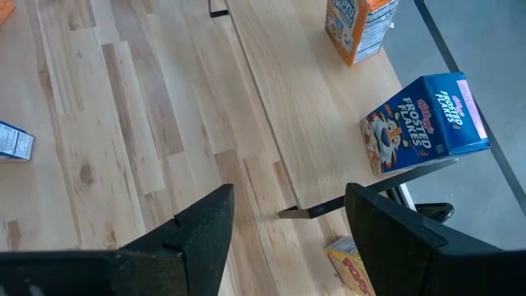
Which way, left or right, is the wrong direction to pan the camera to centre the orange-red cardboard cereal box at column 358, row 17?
Left
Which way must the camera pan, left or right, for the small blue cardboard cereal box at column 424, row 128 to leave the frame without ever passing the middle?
Left
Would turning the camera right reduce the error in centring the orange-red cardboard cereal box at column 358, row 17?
Yes
